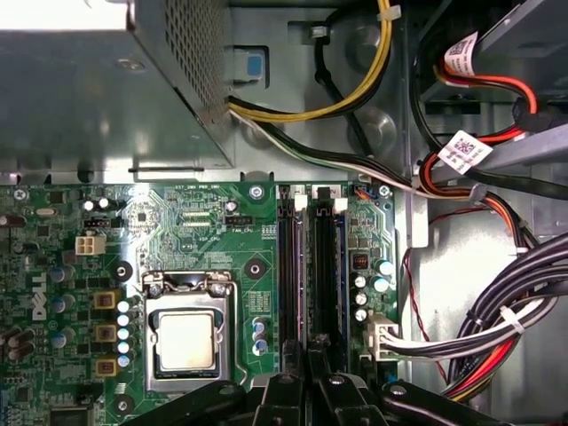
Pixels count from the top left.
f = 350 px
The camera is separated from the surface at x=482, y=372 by 5.9 in.
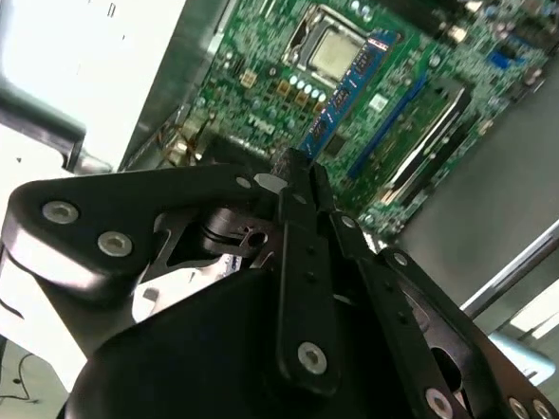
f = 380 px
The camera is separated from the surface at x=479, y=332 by 4.2 in.
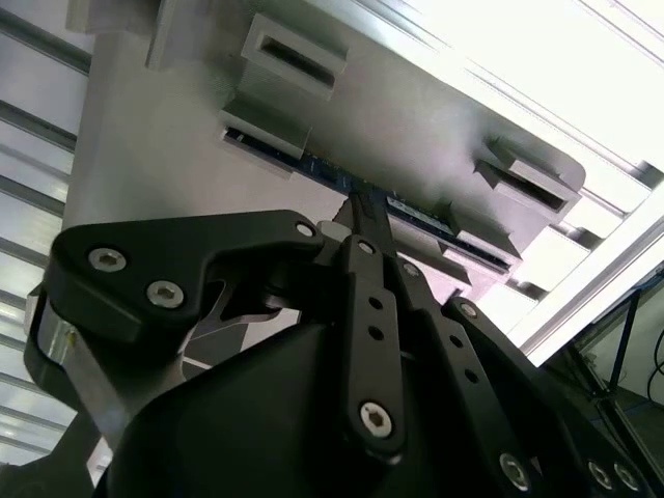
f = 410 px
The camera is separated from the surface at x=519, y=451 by 2.8 in.
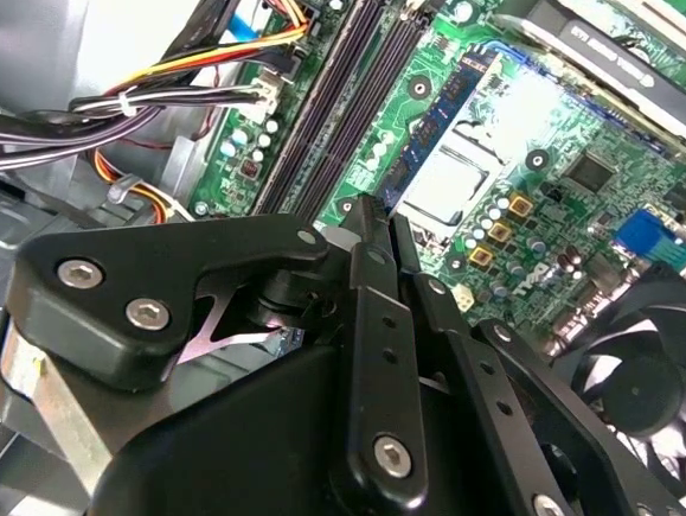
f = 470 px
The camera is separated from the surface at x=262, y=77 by 8.6 in.
